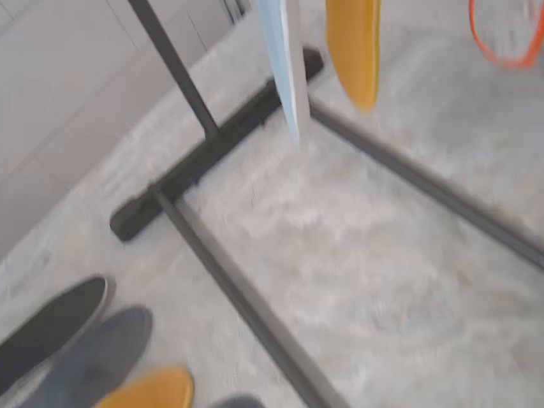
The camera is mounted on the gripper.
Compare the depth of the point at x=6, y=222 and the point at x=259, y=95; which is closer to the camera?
the point at x=259, y=95
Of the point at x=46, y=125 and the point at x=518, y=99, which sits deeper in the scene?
the point at x=46, y=125
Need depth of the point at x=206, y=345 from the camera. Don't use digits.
thirty-nine centimetres
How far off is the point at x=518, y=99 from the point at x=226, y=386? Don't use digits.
thirty-seven centimetres
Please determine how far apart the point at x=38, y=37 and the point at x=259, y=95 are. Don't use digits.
thirty-one centimetres
